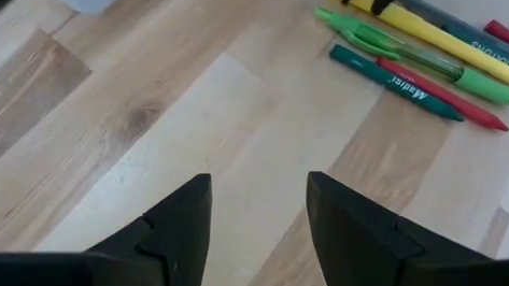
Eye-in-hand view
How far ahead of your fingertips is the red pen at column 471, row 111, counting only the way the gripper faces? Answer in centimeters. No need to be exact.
10 centimetres
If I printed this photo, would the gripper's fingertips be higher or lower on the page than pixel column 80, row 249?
Higher
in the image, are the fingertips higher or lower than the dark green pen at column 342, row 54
Lower
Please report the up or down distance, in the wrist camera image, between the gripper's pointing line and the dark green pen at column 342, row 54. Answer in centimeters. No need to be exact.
Up by 3 centimetres
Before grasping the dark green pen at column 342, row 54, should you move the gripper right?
Yes
